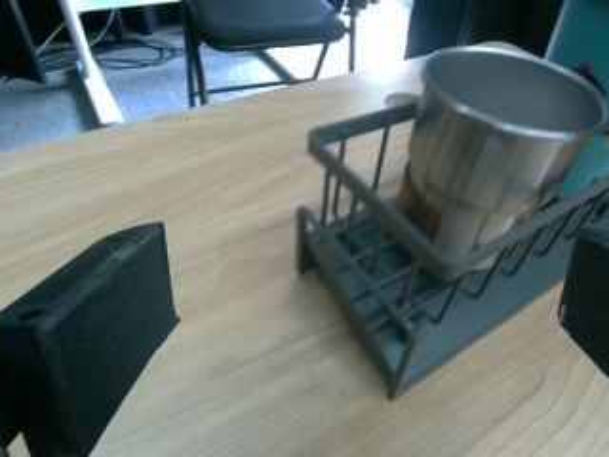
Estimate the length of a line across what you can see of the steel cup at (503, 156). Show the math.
Physical size ~ 6.8 cm
Edge pixels: (422, 94), (552, 194)
Size in the image = sqrt((552 - 422)**2 + (194 - 94)**2) = 164 px
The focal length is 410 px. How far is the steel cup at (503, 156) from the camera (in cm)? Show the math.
Depth = focal length * physical size / size in the image = 410 * 6.8 / 164 = 17.0 cm
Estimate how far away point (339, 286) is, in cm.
21.7
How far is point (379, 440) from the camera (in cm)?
19.3
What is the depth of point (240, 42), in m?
0.970
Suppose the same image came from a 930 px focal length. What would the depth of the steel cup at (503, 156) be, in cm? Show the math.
Depth = focal length * physical size / size in the image = 930 * 6.8 / 164 = 38.6 cm
